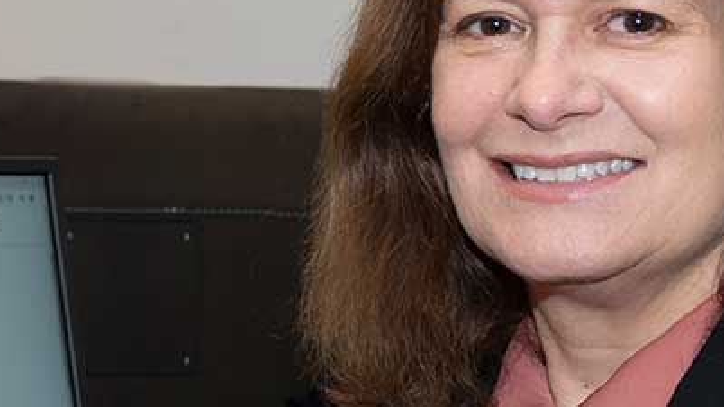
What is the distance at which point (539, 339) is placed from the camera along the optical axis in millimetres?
1529

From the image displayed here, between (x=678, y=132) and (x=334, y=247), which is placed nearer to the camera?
(x=678, y=132)

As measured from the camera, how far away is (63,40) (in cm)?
339

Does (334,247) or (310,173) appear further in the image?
(310,173)

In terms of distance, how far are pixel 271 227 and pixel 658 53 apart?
73cm

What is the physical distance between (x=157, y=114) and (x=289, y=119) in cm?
13

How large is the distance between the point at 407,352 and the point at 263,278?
14.5 inches

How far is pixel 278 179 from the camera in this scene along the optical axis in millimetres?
1974

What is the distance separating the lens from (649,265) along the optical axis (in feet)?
4.33

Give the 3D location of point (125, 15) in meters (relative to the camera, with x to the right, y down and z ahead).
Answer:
(-0.39, -0.31, 3.44)

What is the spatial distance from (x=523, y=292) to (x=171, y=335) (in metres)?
0.40

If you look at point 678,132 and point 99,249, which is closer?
point 678,132

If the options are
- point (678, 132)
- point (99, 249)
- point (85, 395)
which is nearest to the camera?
point (678, 132)

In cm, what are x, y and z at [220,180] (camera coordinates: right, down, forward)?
(-13, -2, 195)

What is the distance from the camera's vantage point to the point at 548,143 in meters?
1.32

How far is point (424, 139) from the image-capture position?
1578 mm

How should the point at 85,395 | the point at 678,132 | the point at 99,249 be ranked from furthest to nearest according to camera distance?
the point at 99,249 → the point at 85,395 → the point at 678,132

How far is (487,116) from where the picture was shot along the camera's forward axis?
1.35 metres

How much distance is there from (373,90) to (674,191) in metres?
0.32

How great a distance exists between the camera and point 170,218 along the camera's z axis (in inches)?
75.0

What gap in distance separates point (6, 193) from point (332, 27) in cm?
194

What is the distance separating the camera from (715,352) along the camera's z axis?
1297mm

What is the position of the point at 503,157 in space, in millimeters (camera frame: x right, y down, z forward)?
(91, -30, 1353)
